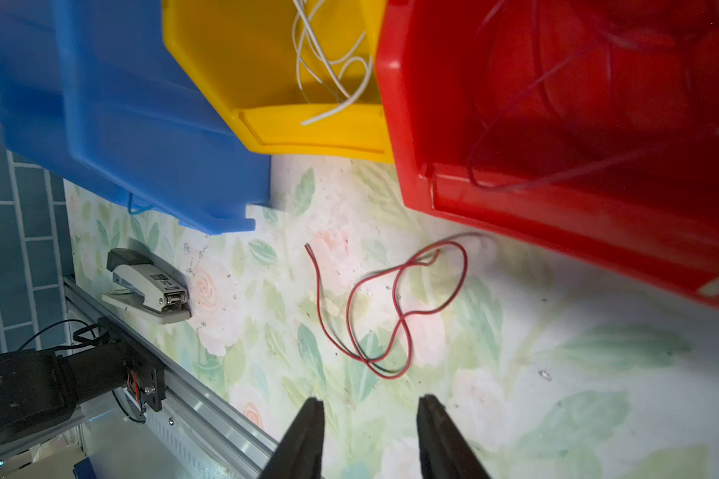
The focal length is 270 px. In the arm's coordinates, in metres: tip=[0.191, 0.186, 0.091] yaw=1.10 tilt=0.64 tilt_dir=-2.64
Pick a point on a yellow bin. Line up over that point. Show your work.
Yellow bin: pixel (228, 39)
Where the gripper would land: (435, 330)
Offset right in the picture ≈ -0.099 m
Offset up in the picture ≈ 0.150 m
Picture right, in the arm's axes = (cos(yaw), sin(yaw)) = (cos(1.10), sin(1.10)) = (0.454, 0.891)
Picture up, in the arm's axes = (-sin(yaw), cos(yaw)) = (-0.891, 0.454)
Move = offset right × picture right + offset up × picture up = -0.099 × (0.454, 0.891) + 0.150 × (-0.891, 0.454) = (-0.179, -0.020) m
Target = tip + move = (0.191, 0.186) + (-0.179, -0.020) = (0.012, 0.166) m
Distance to move = √((-0.179)² + (-0.020)²) = 0.180 m
Lined up before the move (within 0.02 m)? 0.180 ≥ 0.02, so no
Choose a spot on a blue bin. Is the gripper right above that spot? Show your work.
Blue bin: pixel (147, 132)
Where the gripper would land: (435, 330)
Offset right in the picture ≈ -0.118 m
Offset up in the picture ≈ 0.100 m
Picture right, in the arm's axes = (cos(yaw), sin(yaw)) = (cos(1.10), sin(1.10)) = (0.454, 0.891)
Picture up, in the arm's axes = (-sin(yaw), cos(yaw)) = (-0.891, 0.454)
Move = offset right × picture right + offset up × picture up = -0.118 × (0.454, 0.891) + 0.100 × (-0.891, 0.454) = (-0.143, -0.060) m
Target = tip + move = (0.191, 0.186) + (-0.143, -0.060) = (0.048, 0.126) m
Distance to move = √((-0.143)² + (-0.060)²) = 0.155 m
Lined up (within 0.02 m)? 0.155 ≥ 0.02, so no
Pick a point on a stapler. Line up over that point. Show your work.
Stapler: pixel (153, 295)
Where the gripper would land: (435, 330)
Offset right in the picture ≈ -0.298 m
Offset up in the picture ≈ -0.018 m (measured in the arm's xy plane; from this camera angle, the point appears above the landing spot)
Picture right, in the arm's axes = (cos(yaw), sin(yaw)) = (cos(1.10), sin(1.10)) = (0.454, 0.891)
Picture up, in the arm's axes = (-sin(yaw), cos(yaw)) = (-0.891, 0.454)
Move = offset right × picture right + offset up × picture up = -0.298 × (0.454, 0.891) + (-0.018) × (-0.891, 0.454) = (-0.119, -0.274) m
Target = tip + move = (0.191, 0.186) + (-0.119, -0.274) = (0.072, -0.088) m
Distance to move = √((-0.119)² + (-0.274)²) = 0.299 m
Lined up before the move (within 0.02 m)? 0.299 ≥ 0.02, so no
